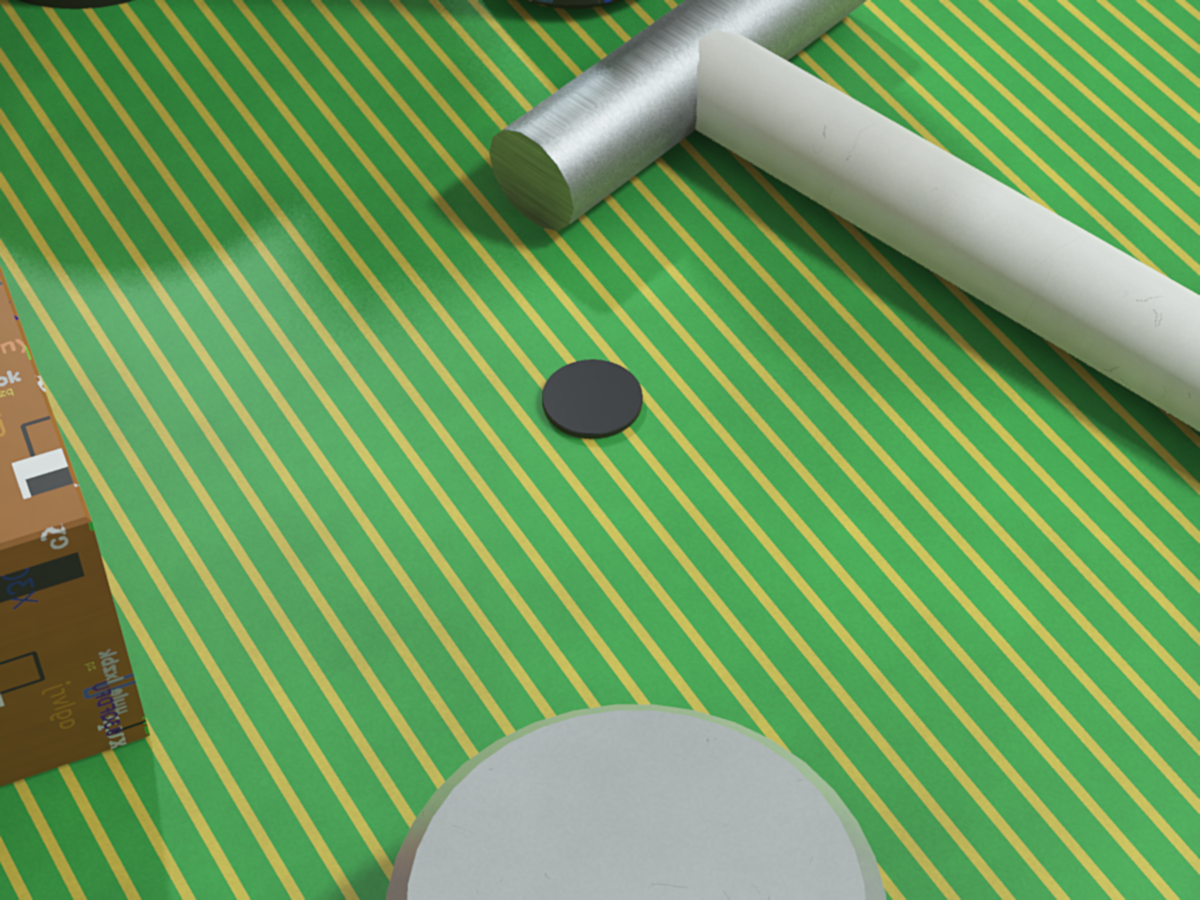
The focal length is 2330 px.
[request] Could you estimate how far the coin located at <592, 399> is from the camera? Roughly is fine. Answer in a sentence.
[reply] The distance between the camera and the coin located at <592, 399> comes out to 51 centimetres.
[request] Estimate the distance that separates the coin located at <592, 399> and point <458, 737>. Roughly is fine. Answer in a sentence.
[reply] The estimated distance from point <458, 737> to the coin located at <592, 399> is 9 centimetres.
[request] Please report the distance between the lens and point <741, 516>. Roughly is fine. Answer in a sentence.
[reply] In this image, the depth of point <741, 516> is roughly 49 centimetres.
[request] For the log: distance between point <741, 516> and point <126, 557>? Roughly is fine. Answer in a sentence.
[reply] Measured in 3D, the distance from point <741, 516> to point <126, 557> is 13 centimetres.
